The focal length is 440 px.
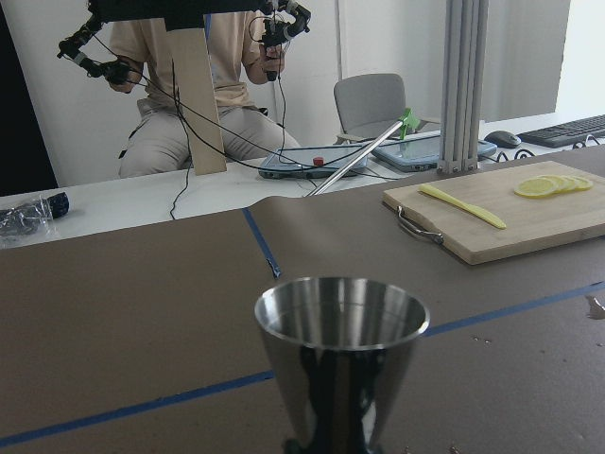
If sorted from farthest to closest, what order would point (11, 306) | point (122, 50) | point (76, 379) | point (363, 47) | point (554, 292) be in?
point (363, 47) → point (122, 50) → point (11, 306) → point (554, 292) → point (76, 379)

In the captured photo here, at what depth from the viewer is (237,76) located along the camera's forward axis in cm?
167.5

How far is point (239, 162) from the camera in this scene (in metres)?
1.377

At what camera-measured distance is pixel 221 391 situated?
1.173ft

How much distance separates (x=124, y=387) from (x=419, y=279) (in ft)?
1.026

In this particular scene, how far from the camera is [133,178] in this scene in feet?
4.346

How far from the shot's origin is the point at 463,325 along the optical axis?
410 millimetres

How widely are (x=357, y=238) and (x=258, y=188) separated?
590mm

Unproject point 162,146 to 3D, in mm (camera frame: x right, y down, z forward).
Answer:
(-466, -275, 1454)

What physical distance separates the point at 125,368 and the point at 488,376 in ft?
1.013

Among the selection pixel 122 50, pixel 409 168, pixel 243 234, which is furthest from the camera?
pixel 122 50

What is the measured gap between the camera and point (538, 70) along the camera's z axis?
2416mm

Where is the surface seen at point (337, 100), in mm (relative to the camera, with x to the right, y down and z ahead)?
(176, -649, 2219)

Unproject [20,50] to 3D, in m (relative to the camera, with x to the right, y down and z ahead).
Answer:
(-1.353, -0.856, 2.091)

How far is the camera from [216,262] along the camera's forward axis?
1.845 feet

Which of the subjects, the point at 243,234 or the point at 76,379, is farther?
the point at 243,234

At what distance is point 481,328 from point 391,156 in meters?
0.867

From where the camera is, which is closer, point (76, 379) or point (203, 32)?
point (76, 379)

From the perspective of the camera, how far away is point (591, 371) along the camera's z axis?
34.5cm

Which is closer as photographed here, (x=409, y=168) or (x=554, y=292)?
(x=554, y=292)

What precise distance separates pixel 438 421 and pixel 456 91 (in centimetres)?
57.3

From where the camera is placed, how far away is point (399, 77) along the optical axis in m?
2.344

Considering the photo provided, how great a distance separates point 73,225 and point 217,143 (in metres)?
0.455
